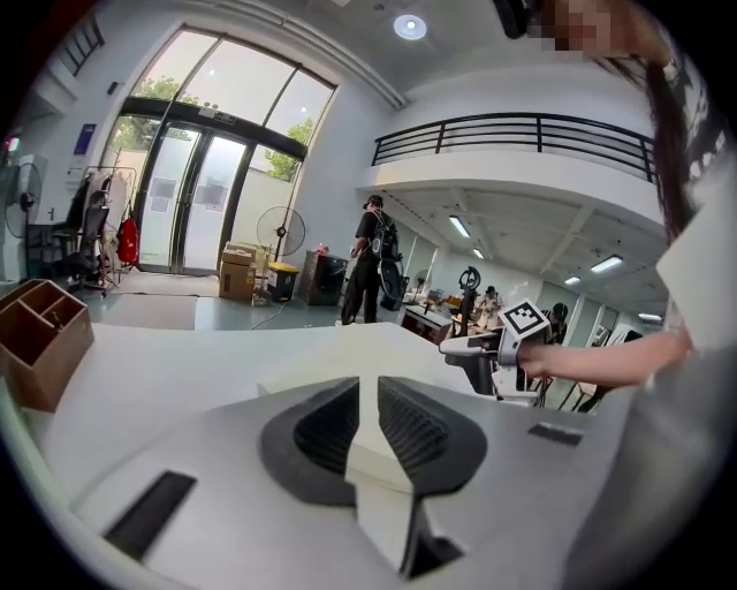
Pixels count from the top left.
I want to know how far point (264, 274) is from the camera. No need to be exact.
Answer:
224 centimetres
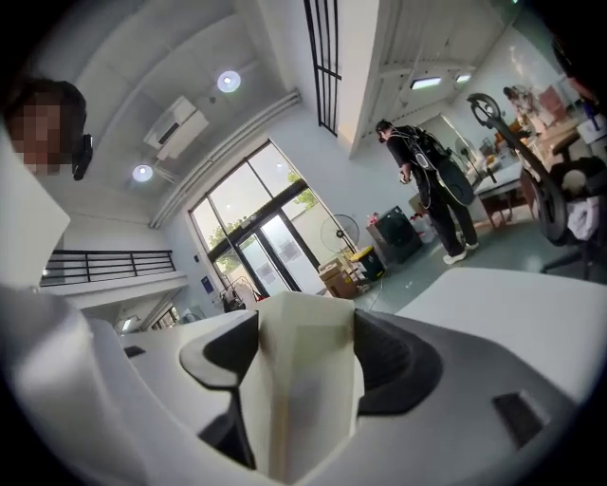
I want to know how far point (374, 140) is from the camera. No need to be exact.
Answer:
296 centimetres
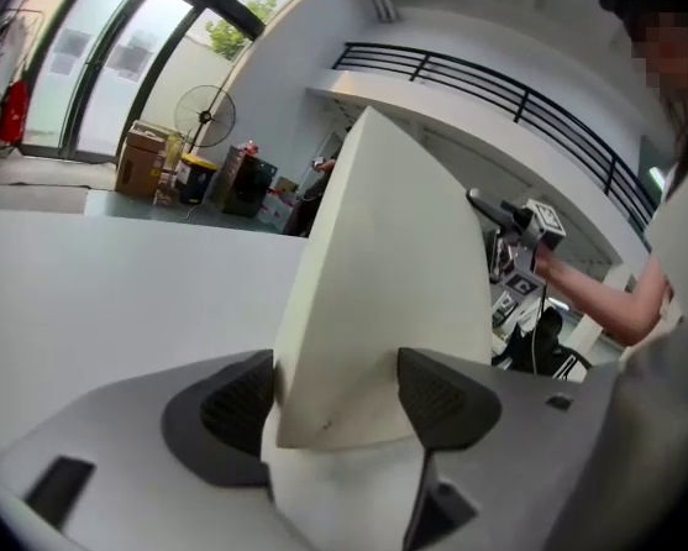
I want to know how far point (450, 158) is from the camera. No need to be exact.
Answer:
263 centimetres
